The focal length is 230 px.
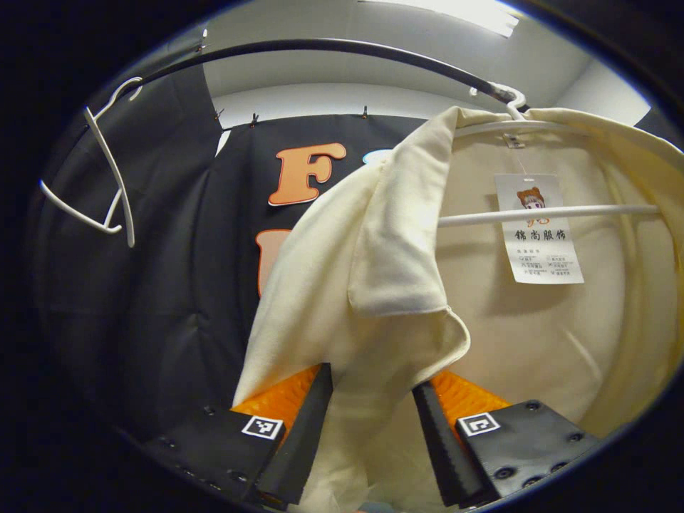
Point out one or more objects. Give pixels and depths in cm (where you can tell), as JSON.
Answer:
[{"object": "cream shirt", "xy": [540, 320], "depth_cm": 11.1}, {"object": "black rail", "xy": [340, 48]}, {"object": "white hanger", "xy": [547, 211]}]

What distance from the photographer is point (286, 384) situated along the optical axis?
0.331 ft

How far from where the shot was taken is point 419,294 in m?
0.100

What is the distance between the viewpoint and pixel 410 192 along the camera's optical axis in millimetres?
114

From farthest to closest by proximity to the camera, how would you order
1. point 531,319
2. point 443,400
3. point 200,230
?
point 200,230
point 531,319
point 443,400

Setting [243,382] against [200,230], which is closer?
[243,382]

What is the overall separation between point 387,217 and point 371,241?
0.017 metres

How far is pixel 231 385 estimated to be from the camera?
0.601 metres

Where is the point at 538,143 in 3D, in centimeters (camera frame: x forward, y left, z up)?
(11.7, -16.5, 11.5)

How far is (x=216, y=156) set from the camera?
877 mm

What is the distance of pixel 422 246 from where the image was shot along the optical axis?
0.106 m

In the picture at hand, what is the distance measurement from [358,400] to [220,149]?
4.012 ft

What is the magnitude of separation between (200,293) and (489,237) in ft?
2.791

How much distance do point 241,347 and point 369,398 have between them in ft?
2.271

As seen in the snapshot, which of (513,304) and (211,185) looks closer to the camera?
(513,304)

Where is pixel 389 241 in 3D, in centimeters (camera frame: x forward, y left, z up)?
(11.2, -2.4, 0.9)

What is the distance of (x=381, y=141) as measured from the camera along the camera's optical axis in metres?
0.820

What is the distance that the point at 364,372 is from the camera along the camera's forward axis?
12.3 centimetres
